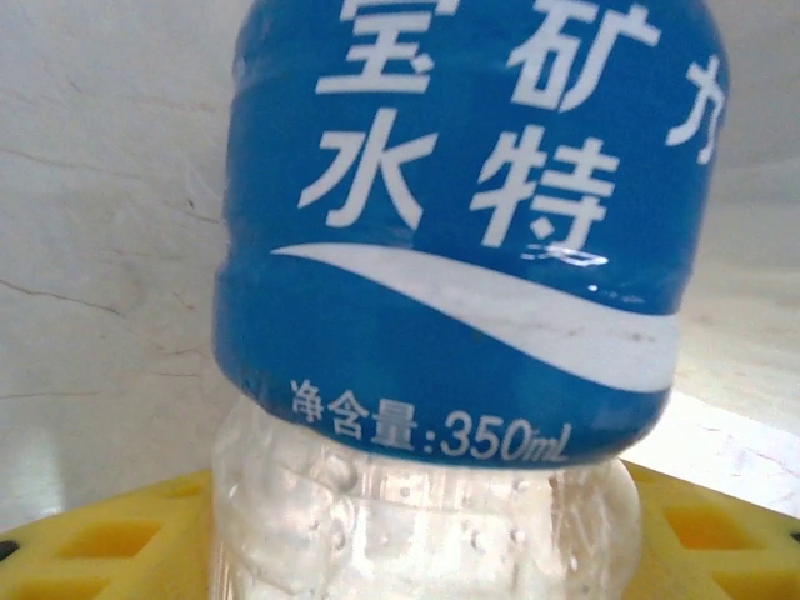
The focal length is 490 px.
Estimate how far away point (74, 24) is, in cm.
9.1
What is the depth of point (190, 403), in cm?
10.5
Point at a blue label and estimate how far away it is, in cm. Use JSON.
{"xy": [476, 249], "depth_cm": 5.6}
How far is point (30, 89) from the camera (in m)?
0.089
